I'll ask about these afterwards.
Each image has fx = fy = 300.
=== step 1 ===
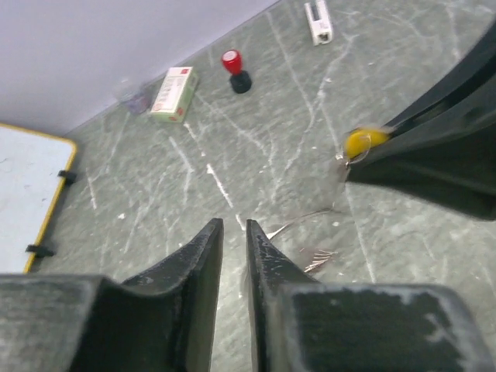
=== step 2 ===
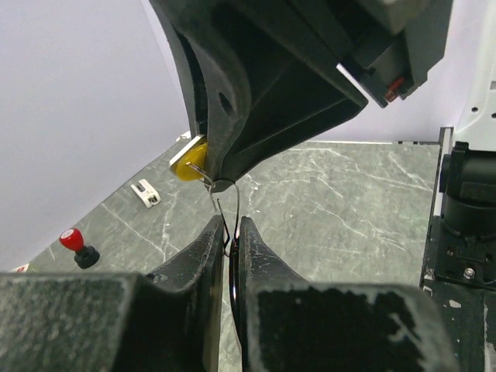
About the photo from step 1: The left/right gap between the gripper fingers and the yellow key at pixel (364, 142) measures six centimetres right.
